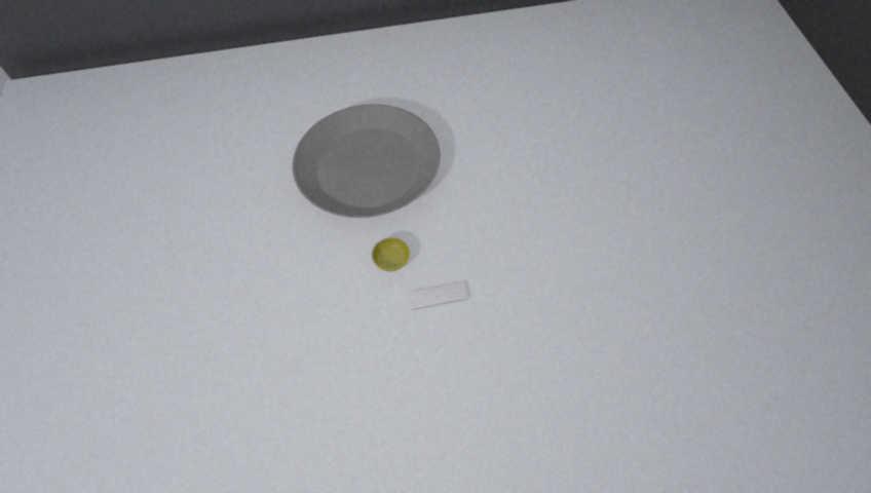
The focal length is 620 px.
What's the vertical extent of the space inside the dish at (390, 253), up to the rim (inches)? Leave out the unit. 0.5
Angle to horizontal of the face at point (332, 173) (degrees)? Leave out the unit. 0
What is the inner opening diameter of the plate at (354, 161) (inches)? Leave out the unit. 8.2
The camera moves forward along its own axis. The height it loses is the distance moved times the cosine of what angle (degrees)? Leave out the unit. 33
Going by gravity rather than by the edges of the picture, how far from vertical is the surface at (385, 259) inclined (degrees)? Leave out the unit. 90
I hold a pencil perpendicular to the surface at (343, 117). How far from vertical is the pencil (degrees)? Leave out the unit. 37
